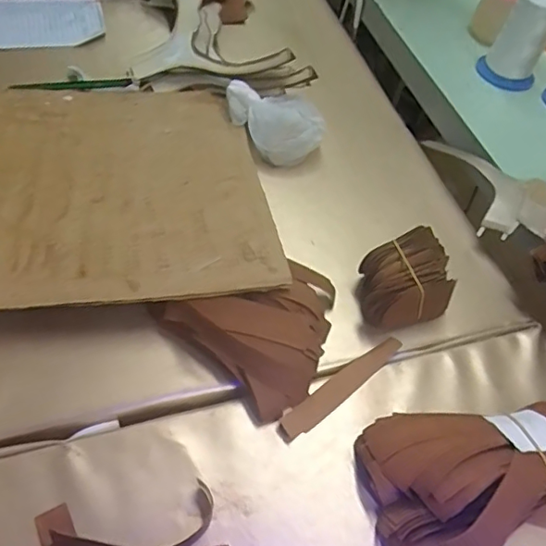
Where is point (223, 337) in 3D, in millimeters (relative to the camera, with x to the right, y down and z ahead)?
(-37, 48, 408)

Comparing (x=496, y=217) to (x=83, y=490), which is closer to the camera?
(x=83, y=490)

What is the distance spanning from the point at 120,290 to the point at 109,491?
0.459 feet

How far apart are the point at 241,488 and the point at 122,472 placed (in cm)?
7.7

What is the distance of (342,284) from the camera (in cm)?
47.6

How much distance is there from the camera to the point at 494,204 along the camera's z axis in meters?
0.51

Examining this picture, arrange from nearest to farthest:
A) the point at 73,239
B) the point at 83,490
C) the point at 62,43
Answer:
the point at 83,490, the point at 73,239, the point at 62,43

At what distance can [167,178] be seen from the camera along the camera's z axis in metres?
0.50

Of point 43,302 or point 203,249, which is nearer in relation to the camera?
point 43,302

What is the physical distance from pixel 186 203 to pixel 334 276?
5.66 inches

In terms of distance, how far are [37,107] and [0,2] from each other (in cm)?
19.0

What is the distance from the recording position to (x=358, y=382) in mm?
413

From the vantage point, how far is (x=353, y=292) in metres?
0.47

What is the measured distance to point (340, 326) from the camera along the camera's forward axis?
0.45m

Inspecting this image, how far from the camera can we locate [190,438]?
1.218 feet

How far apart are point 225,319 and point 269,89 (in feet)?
0.92

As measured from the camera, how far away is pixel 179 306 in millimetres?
412

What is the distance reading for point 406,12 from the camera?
735 mm

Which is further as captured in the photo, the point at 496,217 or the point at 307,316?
the point at 496,217

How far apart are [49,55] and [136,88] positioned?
10.8 centimetres

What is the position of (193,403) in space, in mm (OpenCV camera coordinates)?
(-58, 95, 400)

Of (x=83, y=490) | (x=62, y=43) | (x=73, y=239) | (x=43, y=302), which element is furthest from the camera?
(x=62, y=43)

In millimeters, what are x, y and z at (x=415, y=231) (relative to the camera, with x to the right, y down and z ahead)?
(116, -33, 445)
